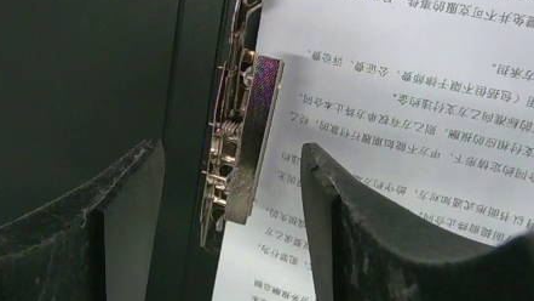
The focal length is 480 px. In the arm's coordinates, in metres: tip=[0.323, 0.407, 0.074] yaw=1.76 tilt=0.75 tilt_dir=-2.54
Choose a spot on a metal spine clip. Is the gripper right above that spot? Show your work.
Metal spine clip: at (242, 126)
Spot straight below the gripper: (259, 132)
Error right in the picture ≈ -0.006 m
Error up in the picture ≈ 0.001 m
Picture right, in the arm's axes = (cos(yaw), sin(yaw)) = (cos(1.76), sin(1.76)) = (-0.188, 0.982)
Picture up, in the arm's axes = (-sin(yaw), cos(yaw)) = (-0.982, -0.188)
Move = error right × picture right + error up × picture up = -0.006 × (-0.188, 0.982) + 0.001 × (-0.982, -0.188) = (0.000, -0.006) m
Target = tip + move = (0.323, 0.407) + (0.000, -0.006) = (0.323, 0.401) m
Length of the move = √(0.000² + (-0.006)²) = 0.006 m
Lined up (within 0.02 m)? 0.006 < 0.02, so yes
